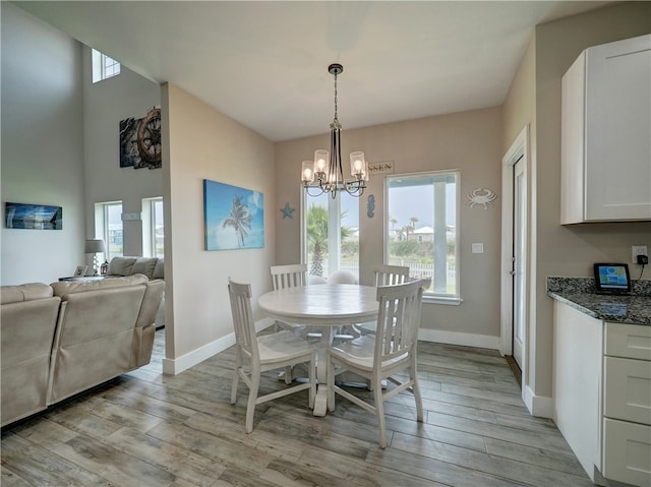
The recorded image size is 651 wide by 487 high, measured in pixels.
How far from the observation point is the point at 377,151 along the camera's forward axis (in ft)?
11.9

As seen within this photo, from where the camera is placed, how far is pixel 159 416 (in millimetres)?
1988

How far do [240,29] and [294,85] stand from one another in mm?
795

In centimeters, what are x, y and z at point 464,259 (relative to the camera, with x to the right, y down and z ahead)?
(164, 19, 325)

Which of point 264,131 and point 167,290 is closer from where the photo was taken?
point 167,290

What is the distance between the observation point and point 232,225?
11.0 ft

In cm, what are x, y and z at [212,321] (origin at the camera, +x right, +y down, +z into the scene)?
(-127, 88, 310)

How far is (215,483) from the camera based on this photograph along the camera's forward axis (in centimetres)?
144

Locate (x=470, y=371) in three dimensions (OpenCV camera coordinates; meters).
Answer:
(1.37, 1.21, 2.61)

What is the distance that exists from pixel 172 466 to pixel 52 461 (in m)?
0.71

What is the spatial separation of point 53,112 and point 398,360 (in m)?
7.95

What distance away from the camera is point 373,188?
12.0 feet

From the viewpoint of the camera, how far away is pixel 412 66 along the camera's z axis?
236 cm

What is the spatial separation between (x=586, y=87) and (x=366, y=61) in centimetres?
149

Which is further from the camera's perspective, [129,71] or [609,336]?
[129,71]

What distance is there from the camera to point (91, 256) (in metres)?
5.98

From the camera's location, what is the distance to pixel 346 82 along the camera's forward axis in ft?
8.59

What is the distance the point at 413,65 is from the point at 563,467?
2.92 m

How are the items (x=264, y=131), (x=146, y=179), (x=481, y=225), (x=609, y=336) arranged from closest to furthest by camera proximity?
(x=609, y=336)
(x=481, y=225)
(x=264, y=131)
(x=146, y=179)

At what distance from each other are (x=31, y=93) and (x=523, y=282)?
8.70m

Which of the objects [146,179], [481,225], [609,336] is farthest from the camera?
[146,179]

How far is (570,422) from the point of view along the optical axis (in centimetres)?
166
